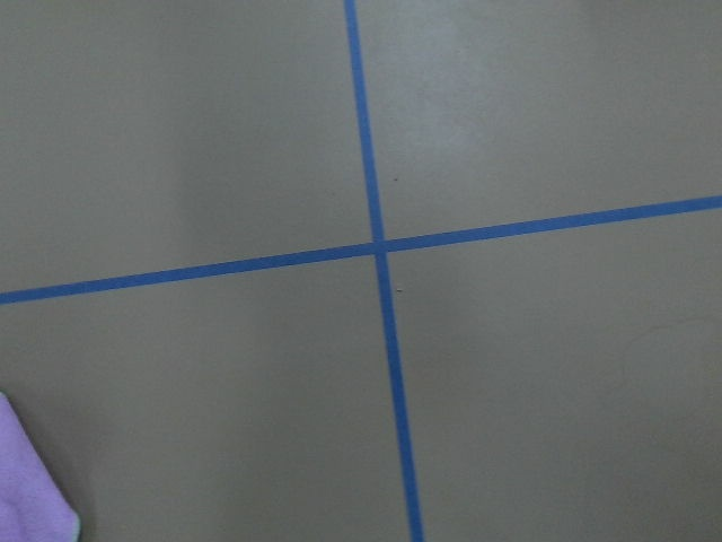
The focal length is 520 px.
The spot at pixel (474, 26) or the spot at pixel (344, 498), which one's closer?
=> spot at pixel (344, 498)
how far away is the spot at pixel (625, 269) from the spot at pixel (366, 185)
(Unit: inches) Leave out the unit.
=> 8.6
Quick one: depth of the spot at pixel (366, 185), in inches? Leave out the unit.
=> 17.4
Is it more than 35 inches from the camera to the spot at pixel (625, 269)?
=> No
